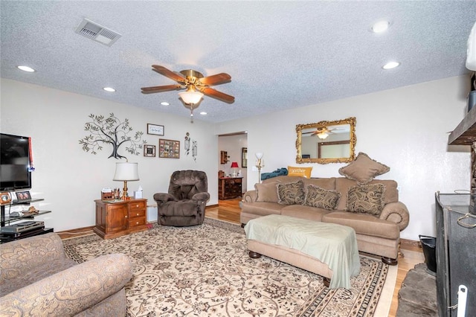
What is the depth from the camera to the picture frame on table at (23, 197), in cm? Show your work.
Edges: (15, 196), (31, 196)
Real span across the line of sight ≈ 20.9 cm
Span in the image = 31 - 15 = 16 px
Focal length ≈ 220 px
Depth = focal length * real span / span in the image = 220 * 20.9 / 16 = 287.4 cm
